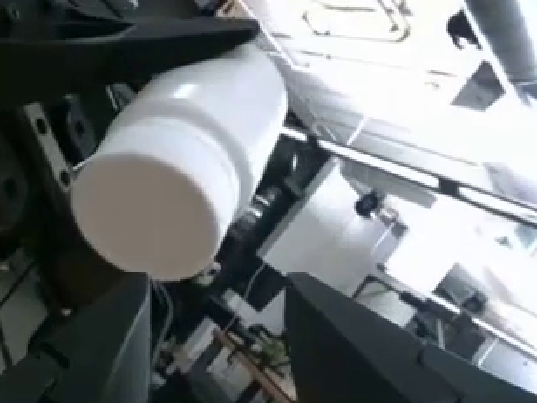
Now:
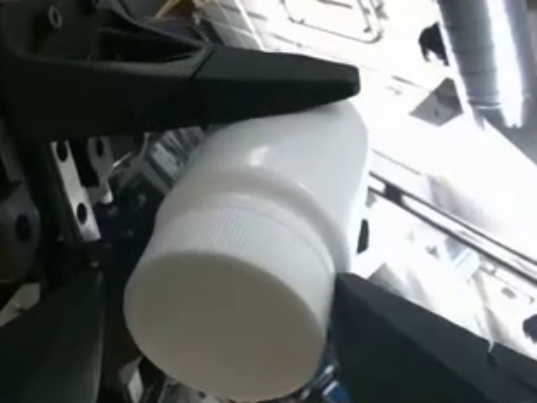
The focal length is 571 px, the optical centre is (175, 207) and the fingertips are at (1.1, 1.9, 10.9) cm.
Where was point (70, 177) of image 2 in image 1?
[51, 148]
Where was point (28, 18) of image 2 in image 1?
out of view
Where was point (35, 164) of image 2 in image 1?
[25, 147]
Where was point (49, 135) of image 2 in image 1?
[17, 101]
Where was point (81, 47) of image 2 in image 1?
[39, 35]
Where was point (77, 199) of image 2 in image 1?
[59, 167]
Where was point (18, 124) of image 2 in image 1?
out of view
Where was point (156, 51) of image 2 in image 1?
[100, 31]
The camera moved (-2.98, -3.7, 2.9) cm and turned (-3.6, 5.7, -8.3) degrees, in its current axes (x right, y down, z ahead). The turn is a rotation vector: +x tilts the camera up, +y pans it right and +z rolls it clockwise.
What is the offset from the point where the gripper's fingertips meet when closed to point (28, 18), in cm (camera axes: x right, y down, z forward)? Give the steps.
Match in image 1: out of view, so can't triangulate
Estimated depth ≈ 12.4 cm
Right of the camera = (x − centre x) × depth ÷ focal length = (28 − 175) × 12.4 ÷ 571 = -3.2 cm
Down from the camera = (y − centre y) × depth ÷ focal length = (18 − 207) × 12.4 ÷ 571 = -4.1 cm
Offset = (right, down, depth) − fingertips = (-3.2, -4.1, 12.4) − (1.1, 1.9, 10.9) = (-4.3, -6.0, 1.5) cm
Between the fingers? no
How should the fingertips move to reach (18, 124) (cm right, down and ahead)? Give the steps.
Match in image 1: out of view, so can't triangulate
Estimated depth ≈ 12.5 cm
Right of the camera = (x − centre x) × depth ÷ focal length = (18 − 175) × 12.5 ÷ 571 = -3.4 cm
Down from the camera = (y − centre y) × depth ÷ focal length = (124 − 207) × 12.5 ÷ 571 = -1.8 cm
Offset = (right, down, depth) − fingertips = (-3.4, -1.8, 12.5) − (1.1, 1.9, 10.9) = (-4.5, -3.7, 1.6) cm
Between the fingers? no
